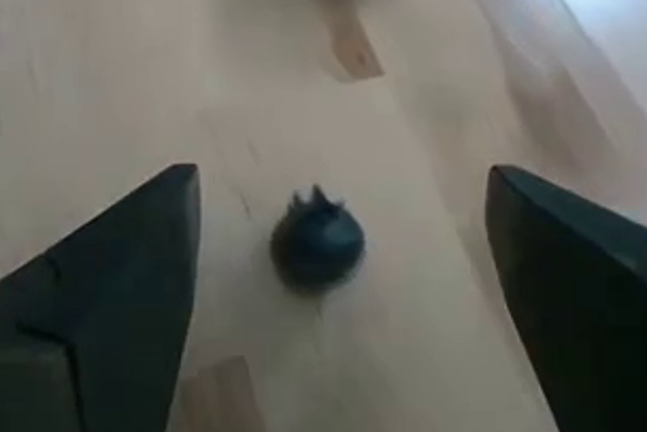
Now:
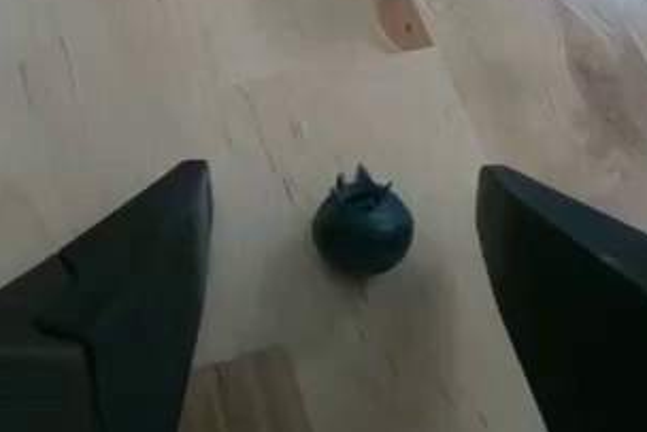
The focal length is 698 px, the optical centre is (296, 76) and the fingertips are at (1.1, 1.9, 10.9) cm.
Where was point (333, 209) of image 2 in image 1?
[290, 226]
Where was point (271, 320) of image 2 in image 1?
[230, 333]
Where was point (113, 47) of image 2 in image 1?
[80, 74]
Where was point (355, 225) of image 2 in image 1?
[311, 241]
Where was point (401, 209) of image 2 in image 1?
[353, 226]
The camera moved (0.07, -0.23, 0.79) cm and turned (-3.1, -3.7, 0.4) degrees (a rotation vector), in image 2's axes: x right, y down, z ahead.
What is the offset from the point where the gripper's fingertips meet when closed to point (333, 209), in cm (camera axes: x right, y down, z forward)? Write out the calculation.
In image 1: (290, 226)
Lens distortion: small
Corrected for the turn = (290, 226) rotated by (3.1, 3.7, -0.4) degrees = (336, 187)
Parallax in y = 187 − 209 = -22 px
Pixels from centre = 187 − 76 = 111 px
Depth = (focal length × move down − pixels from centre × move ahead) / parallax = (698 × (-0.23) − 111 × 0.79) / (-22) = (-160.54 − 87.69) / (-22) = -248.23 / (-22) = 11.3 cm
Right of the camera = (x − centre x) × depth / focal length = (333 − 296) × 11.3 / 698 = 0.6 cm
Down from the camera = (y − centre y) × depth / focal length = (209 − 76) × 11.3 / 698 = 2.2 cm
From the fingertips = (right, down, depth) − fingertips = (0.6, 2.2, 11.3) − (1.1, 1.9, 10.9) = (-0.5, 0.3, 0.4) cm
Between the fingers? yes
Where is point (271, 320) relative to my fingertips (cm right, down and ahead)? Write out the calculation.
In image 1: (230, 333)
Lens distortion: small
Corrected for the turn = (230, 333) rotated by (3.1, 3.7, -0.4) degrees = (278, 290)
Parallax in y = 290 − 320 = -30 px
Pixels from centre = 290 − 76 = 214 px
Depth = (focal length × move down − pixels from centre × move ahead) / parallax = (698 × (-0.23) − 214 × 0.79) / (-30) = (-160.54 − 169.06) / (-30) = -329.6 / (-30) = 11.0 cm
Right of the camera = (x − centre x) × depth / focal length = (271 − 296) × 11.0 / 698 = -0.4 cm
Down from the camera = (y − centre y) × depth / focal length = (320 − 76) × 11.0 / 698 = 3.8 cm
From the fingertips = (right, down, depth) − fingertips = (-0.4, 3.8, 11.0) − (1.1, 1.9, 10.9) = (-1.5, 1.9, 0.1) cm
Between the fingers? no
